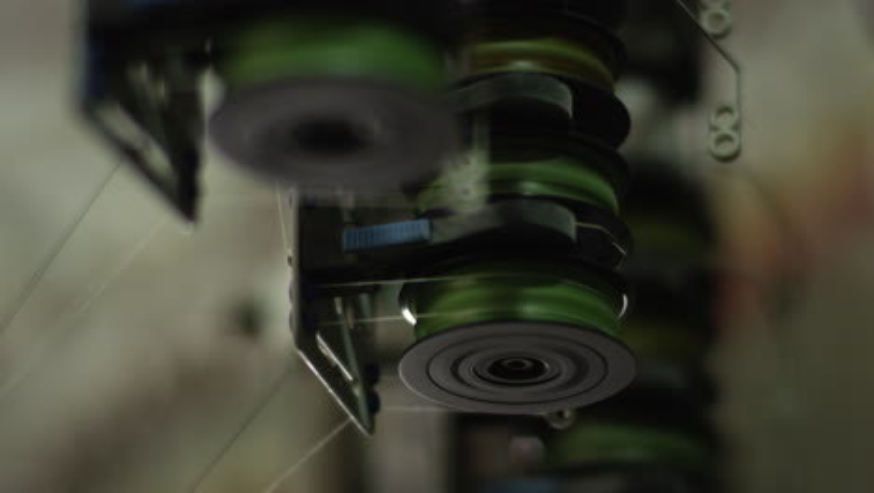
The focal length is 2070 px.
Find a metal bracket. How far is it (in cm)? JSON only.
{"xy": [329, 340], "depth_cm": 69.4}
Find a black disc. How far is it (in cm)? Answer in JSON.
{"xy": [337, 133], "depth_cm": 58.0}
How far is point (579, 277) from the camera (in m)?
0.661
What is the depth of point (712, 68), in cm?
85.1
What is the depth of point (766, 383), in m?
0.919
